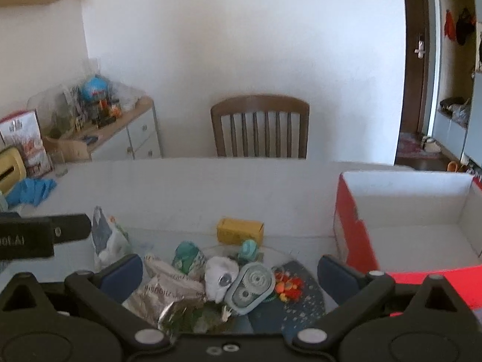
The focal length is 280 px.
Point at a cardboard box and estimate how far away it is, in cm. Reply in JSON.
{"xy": [409, 226], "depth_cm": 43.0}
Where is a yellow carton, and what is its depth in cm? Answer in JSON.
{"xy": [232, 231], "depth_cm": 43.9}
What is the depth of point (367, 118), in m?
1.25
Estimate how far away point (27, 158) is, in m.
0.72
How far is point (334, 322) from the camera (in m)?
0.06
